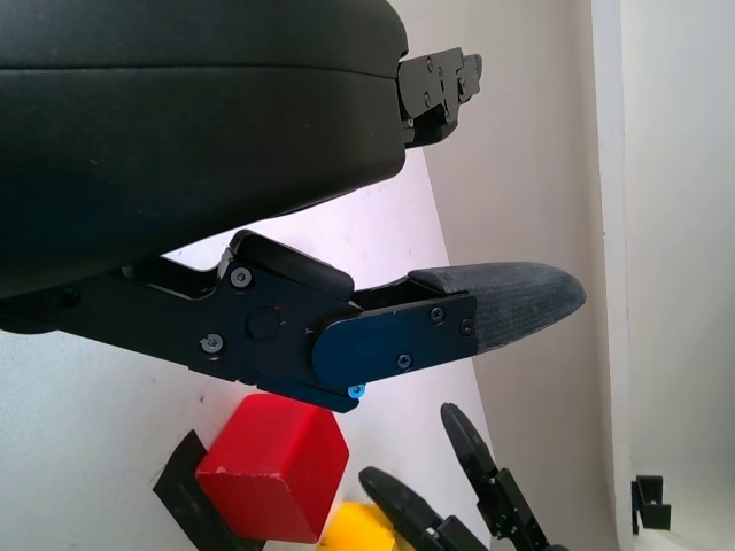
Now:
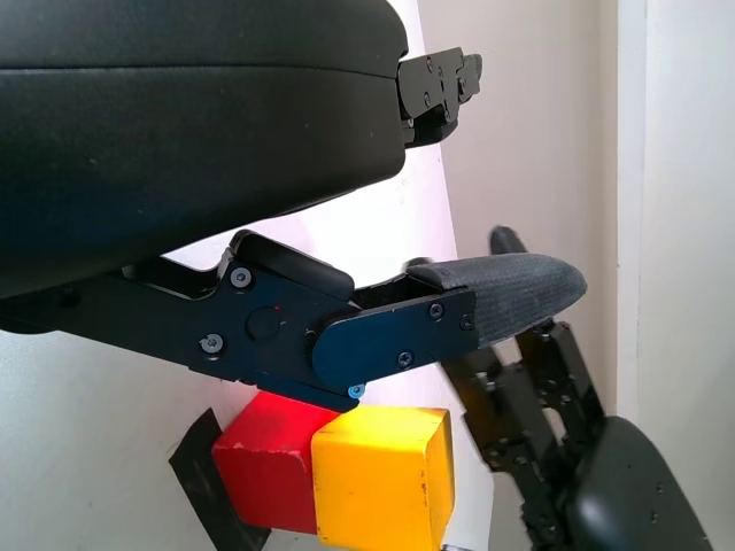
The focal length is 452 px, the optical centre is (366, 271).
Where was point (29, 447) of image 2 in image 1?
out of view
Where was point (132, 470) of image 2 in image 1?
[114, 505]
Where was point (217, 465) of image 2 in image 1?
[204, 486]
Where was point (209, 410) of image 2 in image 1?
[192, 432]
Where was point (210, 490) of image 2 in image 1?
[200, 511]
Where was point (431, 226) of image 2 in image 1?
[419, 208]
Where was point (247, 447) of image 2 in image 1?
[229, 471]
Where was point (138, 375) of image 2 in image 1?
[112, 411]
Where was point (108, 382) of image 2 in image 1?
[80, 424]
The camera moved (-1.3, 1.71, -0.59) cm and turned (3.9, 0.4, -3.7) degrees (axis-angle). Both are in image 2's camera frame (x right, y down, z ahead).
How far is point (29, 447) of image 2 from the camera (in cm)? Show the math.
Match in image 1: out of view, so can't triangulate
Depth ≈ 12.7 cm
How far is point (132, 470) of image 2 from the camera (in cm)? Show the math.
Match in image 1: (114, 505)
Lens distortion: small
Corrected for the turn = (114, 505) rotated by (-3.9, -0.4, 3.7) degrees = (84, 529)
Disparity in y = 529 - 470 = 59 px
Pixels from centre = 529 - 271 = 258 px
Depth = (focal length · move down - pixels from centre · move ahead) / disparity = (452 · 1.71 - 258 · (-0.59)) / 59 = (772.92 - (-152.22)) / 59 = 925.14 / 59 = 15.7 cm
